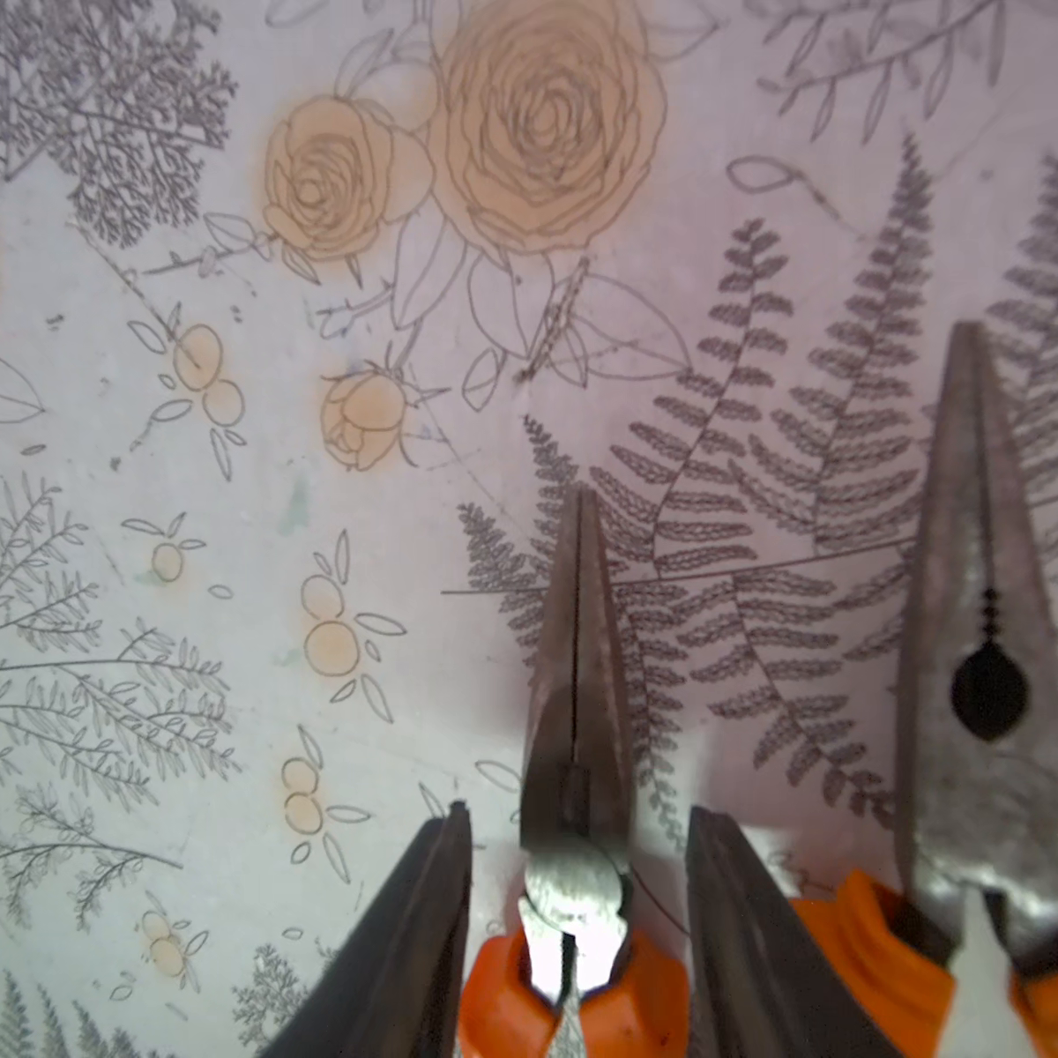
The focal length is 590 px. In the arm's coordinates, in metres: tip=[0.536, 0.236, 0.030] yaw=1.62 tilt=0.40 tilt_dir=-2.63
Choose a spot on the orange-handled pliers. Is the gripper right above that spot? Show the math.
Orange-handled pliers: at (575, 949)
Spot straight below the gripper: (574, 857)
Gap right in the image: about 0.000 m
Gap up in the image: about -0.015 m
Image right, in the arm's axes = (cos(yaw), sin(yaw)) = (cos(1.62), sin(1.62)) = (-0.049, 0.999)
Image up, in the arm's axes = (-sin(yaw), cos(yaw)) = (-0.999, -0.049)
Move = gap right * image right + gap up * image up = 0.000 * (-0.049, 0.999) + (-0.015) * (-0.999, -0.049) = (0.015, 0.001) m
Target = tip + move = (0.536, 0.236) + (0.015, 0.001) = (0.551, 0.237) m
Length of the move = sqrt(0.015^2 + 0.001^2) = 0.015 m
Lined up (within 0.02 m)? 0.015 < 0.02, so yes
